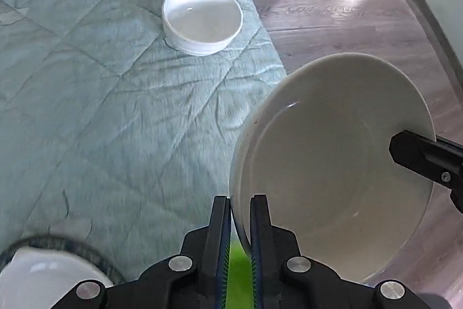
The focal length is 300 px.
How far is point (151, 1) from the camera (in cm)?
39.1
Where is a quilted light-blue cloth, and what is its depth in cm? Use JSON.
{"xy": [48, 108], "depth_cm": 30.1}
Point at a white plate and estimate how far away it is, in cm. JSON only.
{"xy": [37, 278], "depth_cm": 22.2}
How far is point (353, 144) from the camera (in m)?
0.146
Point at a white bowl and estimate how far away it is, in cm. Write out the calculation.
Position in the image: (202, 17)
Edge pixels: (162, 19), (242, 19)
Size in the image = 242 − 162 = 80 px
Real size ≈ 10.6 cm
Depth = focal length × real size ÷ size in the image = 300 × 10.6 ÷ 80 = 39.8 cm
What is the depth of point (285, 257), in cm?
8.1
